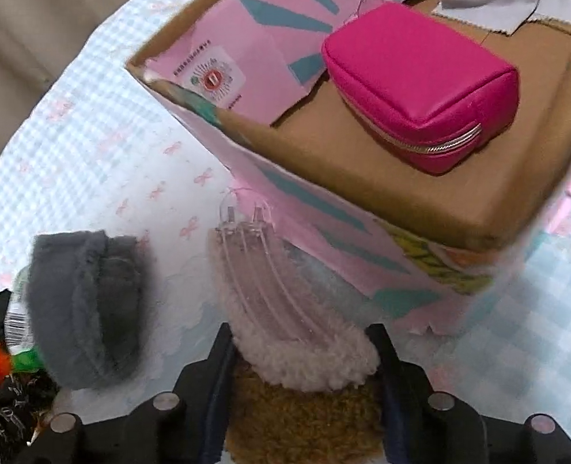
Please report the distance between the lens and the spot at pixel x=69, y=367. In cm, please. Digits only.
16

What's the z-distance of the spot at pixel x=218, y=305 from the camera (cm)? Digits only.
18

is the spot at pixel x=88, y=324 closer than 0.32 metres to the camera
yep

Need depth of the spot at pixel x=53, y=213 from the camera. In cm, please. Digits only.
32

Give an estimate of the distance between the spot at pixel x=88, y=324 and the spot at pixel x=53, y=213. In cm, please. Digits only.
22

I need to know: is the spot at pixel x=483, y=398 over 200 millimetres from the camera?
nope

